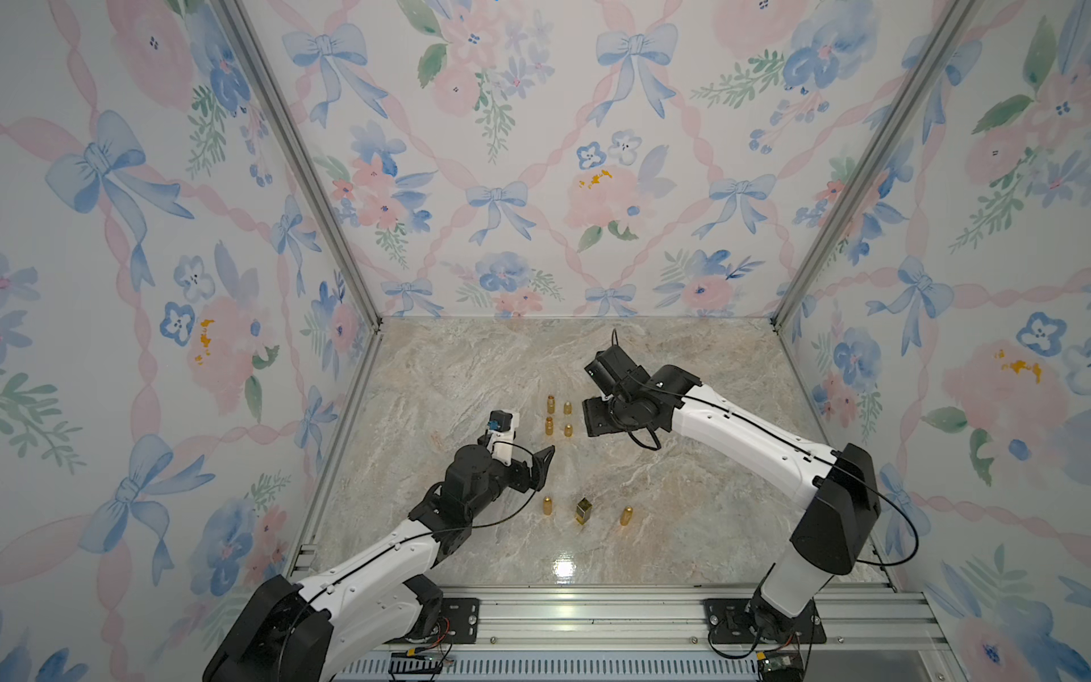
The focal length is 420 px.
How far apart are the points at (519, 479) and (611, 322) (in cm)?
63.3
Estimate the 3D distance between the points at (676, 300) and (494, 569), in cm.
85.0
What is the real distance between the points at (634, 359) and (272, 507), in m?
0.883
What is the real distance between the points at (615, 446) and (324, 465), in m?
0.684
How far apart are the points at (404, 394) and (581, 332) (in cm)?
50.2
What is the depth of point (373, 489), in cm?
91.6
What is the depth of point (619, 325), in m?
1.228
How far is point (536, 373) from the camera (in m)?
1.114
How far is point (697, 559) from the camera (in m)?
0.828
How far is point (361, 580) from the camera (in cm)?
48.9
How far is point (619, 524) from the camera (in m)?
0.871
